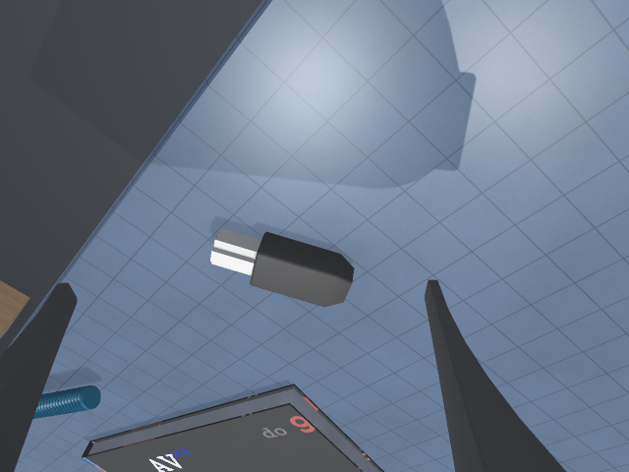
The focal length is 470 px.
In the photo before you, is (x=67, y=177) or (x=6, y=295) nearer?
(x=67, y=177)

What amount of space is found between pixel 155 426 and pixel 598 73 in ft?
0.855

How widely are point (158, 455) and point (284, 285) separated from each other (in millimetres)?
164

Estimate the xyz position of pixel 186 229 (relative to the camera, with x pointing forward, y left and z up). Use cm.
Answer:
(17.0, 4.6, 0.2)

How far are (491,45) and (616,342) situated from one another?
12.1cm

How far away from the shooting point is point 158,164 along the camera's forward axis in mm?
155

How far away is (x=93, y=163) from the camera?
4.143 ft

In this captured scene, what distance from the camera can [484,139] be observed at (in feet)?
0.433

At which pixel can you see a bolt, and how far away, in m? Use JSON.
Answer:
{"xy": [68, 401], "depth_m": 0.232}

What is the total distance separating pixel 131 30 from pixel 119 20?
0.099 ft

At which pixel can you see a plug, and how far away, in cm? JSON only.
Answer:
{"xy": [286, 266], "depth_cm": 15.7}

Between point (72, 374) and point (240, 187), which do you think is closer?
point (240, 187)

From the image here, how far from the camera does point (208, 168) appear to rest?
0.500 ft

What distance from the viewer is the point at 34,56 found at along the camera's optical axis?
1.098 meters

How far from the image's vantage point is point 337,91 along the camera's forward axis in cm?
13.0

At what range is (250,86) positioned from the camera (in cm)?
13.3

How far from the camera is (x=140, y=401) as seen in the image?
251 mm

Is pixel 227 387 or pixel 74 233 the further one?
pixel 74 233

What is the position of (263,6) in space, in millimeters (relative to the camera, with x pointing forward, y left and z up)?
(120, 13, 58)
